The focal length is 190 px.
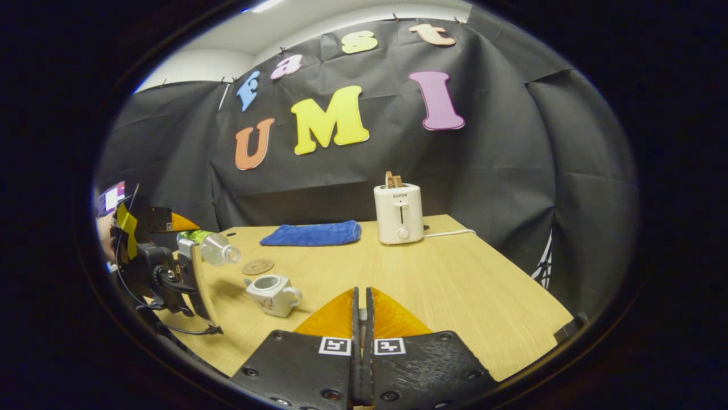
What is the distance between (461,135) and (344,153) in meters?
0.477

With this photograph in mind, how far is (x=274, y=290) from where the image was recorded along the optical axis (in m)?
0.202

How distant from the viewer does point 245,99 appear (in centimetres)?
82.9

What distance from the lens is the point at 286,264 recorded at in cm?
41.4

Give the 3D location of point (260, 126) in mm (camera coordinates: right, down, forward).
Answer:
(-609, -546, 814)

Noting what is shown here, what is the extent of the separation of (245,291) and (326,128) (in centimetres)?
75.0

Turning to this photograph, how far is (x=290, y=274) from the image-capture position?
1.174ft

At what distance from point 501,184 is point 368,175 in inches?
20.65

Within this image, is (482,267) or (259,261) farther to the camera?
(259,261)

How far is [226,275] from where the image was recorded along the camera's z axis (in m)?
0.333

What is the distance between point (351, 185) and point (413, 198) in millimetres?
333

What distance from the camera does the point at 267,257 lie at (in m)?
0.455

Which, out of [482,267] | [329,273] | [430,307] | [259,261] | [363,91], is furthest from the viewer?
[363,91]

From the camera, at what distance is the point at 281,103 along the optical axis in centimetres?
76.4

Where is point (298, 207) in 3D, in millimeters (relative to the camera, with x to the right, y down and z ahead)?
(-316, -13, 806)

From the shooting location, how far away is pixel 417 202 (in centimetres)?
46.0

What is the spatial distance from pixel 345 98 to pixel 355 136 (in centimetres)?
23.2

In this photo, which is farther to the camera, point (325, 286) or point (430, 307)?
point (325, 286)

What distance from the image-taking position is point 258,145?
0.830 m

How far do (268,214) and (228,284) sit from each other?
2.062ft

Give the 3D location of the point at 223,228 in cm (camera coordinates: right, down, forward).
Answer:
(-100.1, 14.4, 98.1)

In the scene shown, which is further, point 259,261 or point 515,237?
point 515,237

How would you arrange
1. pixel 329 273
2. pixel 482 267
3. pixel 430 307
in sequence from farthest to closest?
1. pixel 329 273
2. pixel 482 267
3. pixel 430 307
